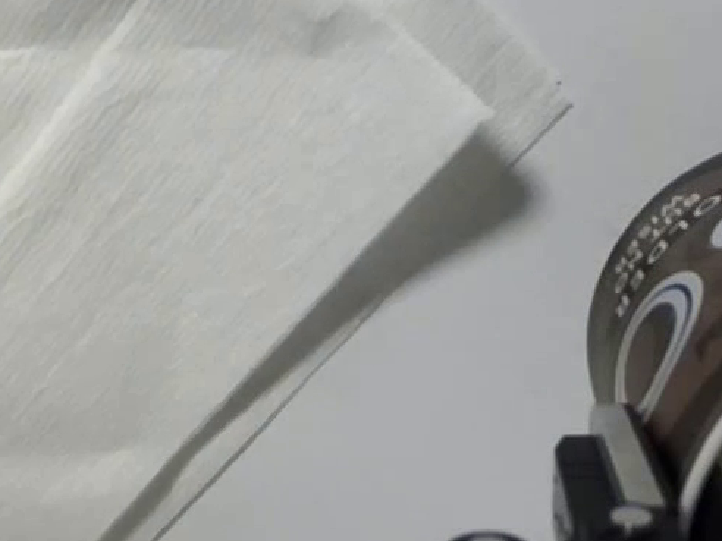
What is the true 3D distance from point [502, 420] to point [194, 106]?
a: 6.8 centimetres
b: 21.0 centimetres
c: 3.9 centimetres
d: 11.9 centimetres
d
For the log: distance between point [213, 75] and point [281, 141]?
a: 2.1 centimetres
b: 3.3 centimetres
a
How long would a straight line from point [151, 76] to point [344, 98] be?
a: 1.5 centimetres
b: 2.1 centimetres
c: 4.5 centimetres
d: 3.1 centimetres
c
Tell me the distance from the camera to point [213, 75].
a: 23.8 centimetres
b: 6.8 centimetres
c: 12.7 centimetres
d: 3.7 centimetres
a
point [354, 477] further from lens than point [151, 76]
a: Yes
b: No
a
Looking at this photo, what's the depth of point [344, 98]?
a: 93.9 centimetres
b: 46.8 centimetres
c: 23.3 centimetres
d: 188.5 centimetres
c
